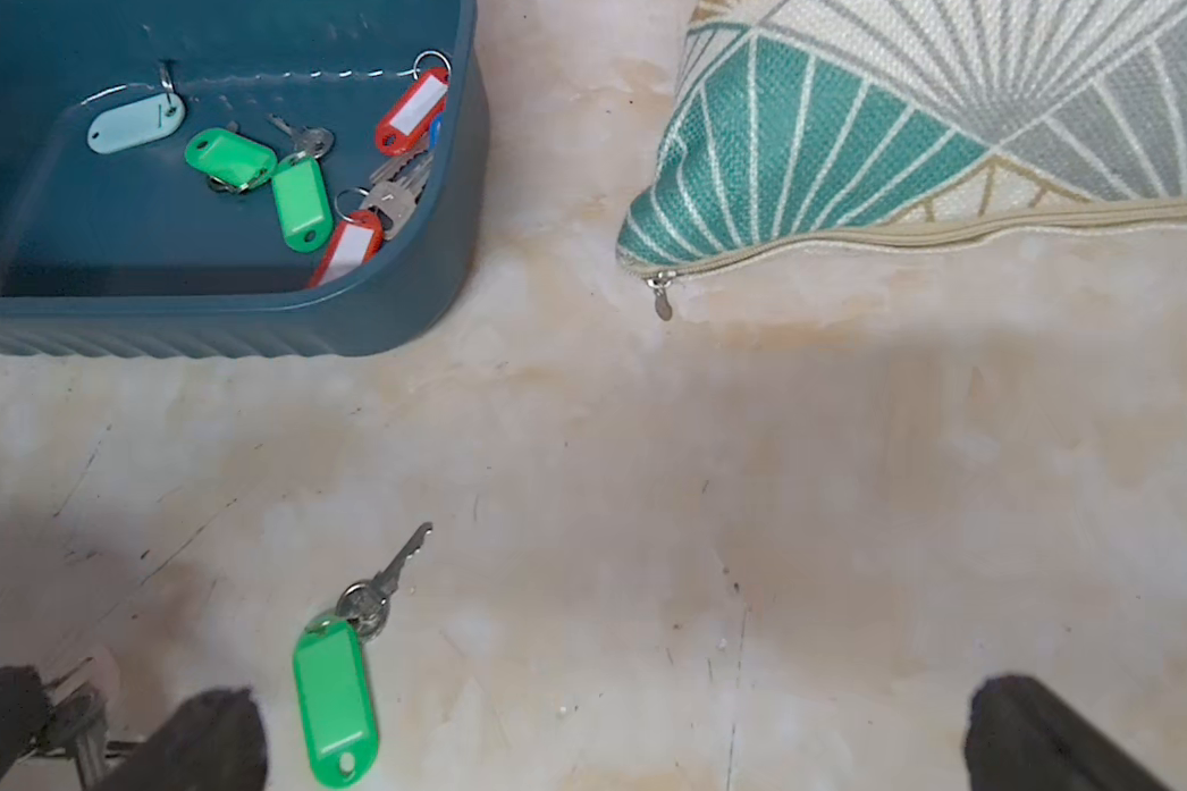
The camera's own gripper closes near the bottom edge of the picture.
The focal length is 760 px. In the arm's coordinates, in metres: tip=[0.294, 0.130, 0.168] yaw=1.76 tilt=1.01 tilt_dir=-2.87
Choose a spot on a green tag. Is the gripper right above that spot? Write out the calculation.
Green tag: pixel (331, 654)
Where the gripper would land: (680, 781)
Offset right in the image ≈ -0.115 m
Offset up in the image ≈ 0.033 m
Image right, in the arm's axes = (cos(yaw), sin(yaw)) = (cos(1.76), sin(1.76)) = (-0.188, 0.982)
Image up, in the arm's axes = (-sin(yaw), cos(yaw)) = (-0.982, -0.188)
Move = offset right × image right + offset up × image up = -0.115 × (-0.188, 0.982) + 0.033 × (-0.982, -0.188) = (-0.011, -0.119) m
New position = tip + move = (0.294, 0.130) + (-0.011, -0.119) = (0.283, 0.011) m
Distance to move = √((-0.011)² + (-0.119)²) = 0.120 m
Lined up (within 0.02 m)? 0.120 ≥ 0.02, so no
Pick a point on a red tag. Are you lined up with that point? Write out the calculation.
Red tag: pixel (400, 134)
Where the gripper would land: (680, 781)
Offset right in the image ≈ -0.116 m
Offset up in the image ≈ 0.237 m
Image right, in the arm's axes = (cos(yaw), sin(yaw)) = (cos(1.76), sin(1.76)) = (-0.188, 0.982)
Image up, in the arm's axes = (-sin(yaw), cos(yaw)) = (-0.982, -0.188)
Move = offset right × image right + offset up × image up = -0.116 × (-0.188, 0.982) + 0.237 × (-0.982, -0.188) = (-0.211, -0.158) m
New position = tip + move = (0.294, 0.130) + (-0.211, -0.158) = (0.083, -0.028) m
Distance to move = √((-0.211)² + (-0.158)²) = 0.264 m
Lined up (within 0.02 m)? 0.264 ≥ 0.02, so no
